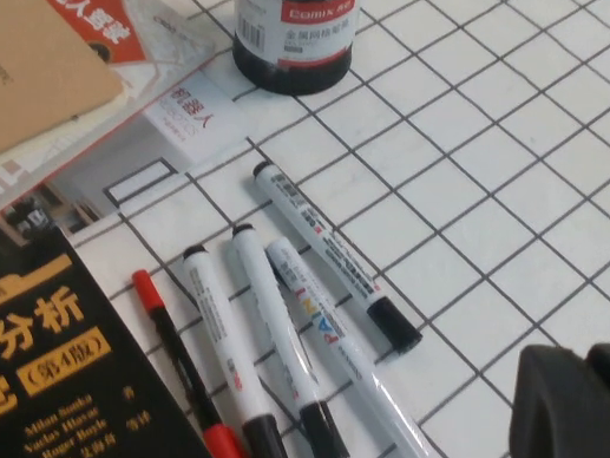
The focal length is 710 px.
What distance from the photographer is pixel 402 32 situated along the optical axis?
1.679 feet

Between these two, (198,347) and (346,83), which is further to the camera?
(346,83)

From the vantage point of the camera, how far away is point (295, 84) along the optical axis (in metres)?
0.461

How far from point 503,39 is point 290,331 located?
0.928ft

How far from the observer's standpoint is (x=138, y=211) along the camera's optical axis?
41.3 centimetres

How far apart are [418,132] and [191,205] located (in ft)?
0.506

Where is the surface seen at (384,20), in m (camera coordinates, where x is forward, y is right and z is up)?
(0.517, 0.056, 0.149)

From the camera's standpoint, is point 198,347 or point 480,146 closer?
point 198,347

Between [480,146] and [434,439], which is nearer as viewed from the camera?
[434,439]

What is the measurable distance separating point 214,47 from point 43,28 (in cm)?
10.4

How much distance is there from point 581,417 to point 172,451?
0.836 feet

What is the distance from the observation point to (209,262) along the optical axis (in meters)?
0.383

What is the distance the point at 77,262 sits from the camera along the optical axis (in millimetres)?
354

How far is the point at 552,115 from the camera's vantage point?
48.3 centimetres

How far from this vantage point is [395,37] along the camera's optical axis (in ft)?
1.671

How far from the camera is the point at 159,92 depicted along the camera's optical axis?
44.8 centimetres

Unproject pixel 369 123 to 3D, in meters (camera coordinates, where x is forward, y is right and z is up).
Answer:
(0.464, 0.042, 0.068)

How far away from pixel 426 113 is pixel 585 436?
0.406 metres

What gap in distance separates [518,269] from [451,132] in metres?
0.104

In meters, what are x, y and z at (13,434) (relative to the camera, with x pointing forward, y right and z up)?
(0.310, -0.127, -0.090)

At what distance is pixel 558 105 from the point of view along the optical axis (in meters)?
0.488
